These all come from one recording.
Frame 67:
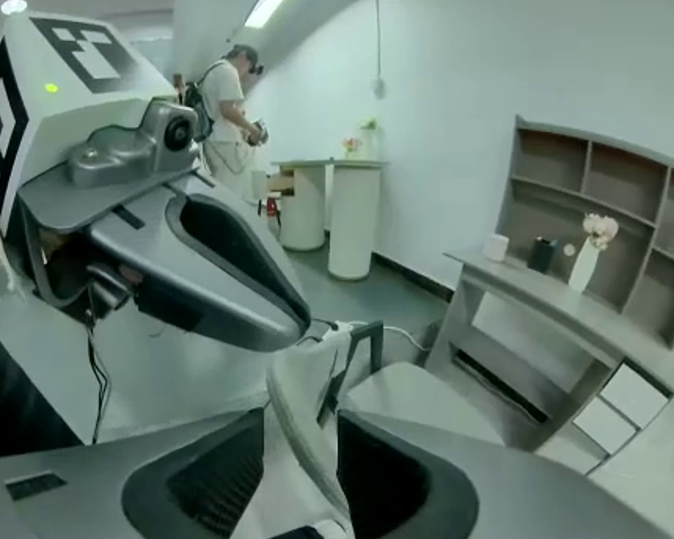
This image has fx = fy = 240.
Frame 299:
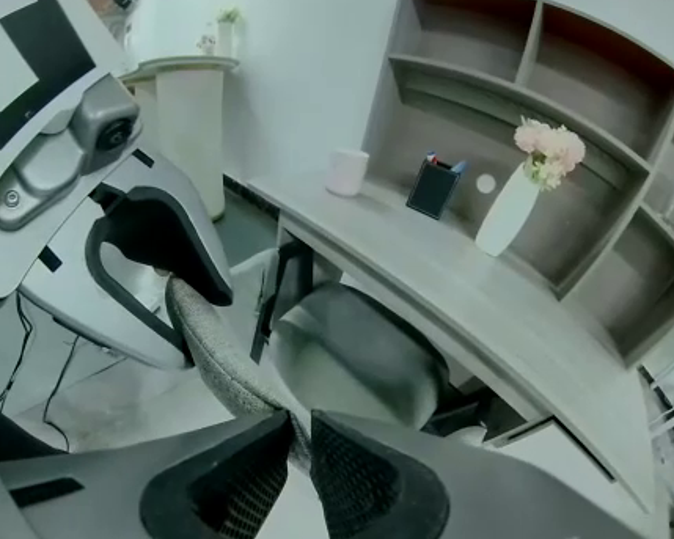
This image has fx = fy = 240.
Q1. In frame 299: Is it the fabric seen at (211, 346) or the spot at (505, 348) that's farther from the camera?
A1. spot at (505, 348)

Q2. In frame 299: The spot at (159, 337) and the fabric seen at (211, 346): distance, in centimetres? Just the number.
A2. 3

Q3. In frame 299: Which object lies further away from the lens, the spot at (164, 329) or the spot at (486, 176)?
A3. spot at (486, 176)

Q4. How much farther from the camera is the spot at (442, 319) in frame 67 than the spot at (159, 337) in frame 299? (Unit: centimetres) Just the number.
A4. 114

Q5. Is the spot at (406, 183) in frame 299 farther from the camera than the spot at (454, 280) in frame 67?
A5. No

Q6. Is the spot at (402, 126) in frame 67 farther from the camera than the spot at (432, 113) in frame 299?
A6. Yes

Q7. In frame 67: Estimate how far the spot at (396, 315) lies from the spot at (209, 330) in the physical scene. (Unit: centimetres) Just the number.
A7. 123

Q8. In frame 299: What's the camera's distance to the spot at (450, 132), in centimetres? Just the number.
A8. 58

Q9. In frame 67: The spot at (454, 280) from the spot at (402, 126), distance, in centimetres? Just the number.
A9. 100

